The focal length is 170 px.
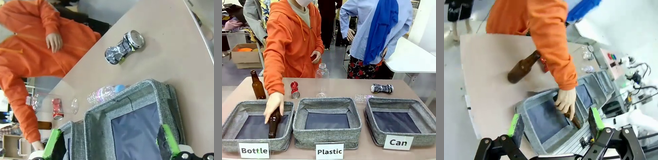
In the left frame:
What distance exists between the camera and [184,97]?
364mm

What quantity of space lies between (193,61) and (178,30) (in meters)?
0.097

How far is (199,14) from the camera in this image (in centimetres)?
120.3

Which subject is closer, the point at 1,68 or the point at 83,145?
the point at 83,145

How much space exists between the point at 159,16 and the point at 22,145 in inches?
95.65

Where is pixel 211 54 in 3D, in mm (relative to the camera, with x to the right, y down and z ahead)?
(224, -55, 326)

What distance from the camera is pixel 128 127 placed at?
481mm

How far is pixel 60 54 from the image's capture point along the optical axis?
93.0 cm

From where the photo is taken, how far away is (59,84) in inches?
40.23

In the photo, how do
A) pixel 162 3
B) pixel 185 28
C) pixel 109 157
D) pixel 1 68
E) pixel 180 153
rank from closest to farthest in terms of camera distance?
pixel 180 153 < pixel 185 28 < pixel 162 3 < pixel 109 157 < pixel 1 68

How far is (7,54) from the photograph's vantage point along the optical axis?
0.814 metres

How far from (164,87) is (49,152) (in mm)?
309

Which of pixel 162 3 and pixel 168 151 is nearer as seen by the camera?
pixel 168 151

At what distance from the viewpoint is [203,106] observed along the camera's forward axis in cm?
32.2

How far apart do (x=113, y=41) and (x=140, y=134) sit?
0.348 meters

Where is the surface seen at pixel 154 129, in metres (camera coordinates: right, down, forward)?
(0.117, 0.122, 0.409)

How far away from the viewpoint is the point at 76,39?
953mm

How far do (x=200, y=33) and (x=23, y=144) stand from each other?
2487mm

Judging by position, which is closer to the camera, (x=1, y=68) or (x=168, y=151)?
(x=168, y=151)

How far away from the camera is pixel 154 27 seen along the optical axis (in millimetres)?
475

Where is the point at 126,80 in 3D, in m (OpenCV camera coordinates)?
(0.061, 0.001, 0.539)

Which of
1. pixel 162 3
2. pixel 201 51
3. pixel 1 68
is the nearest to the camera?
pixel 201 51

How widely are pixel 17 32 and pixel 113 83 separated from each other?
23.79 inches
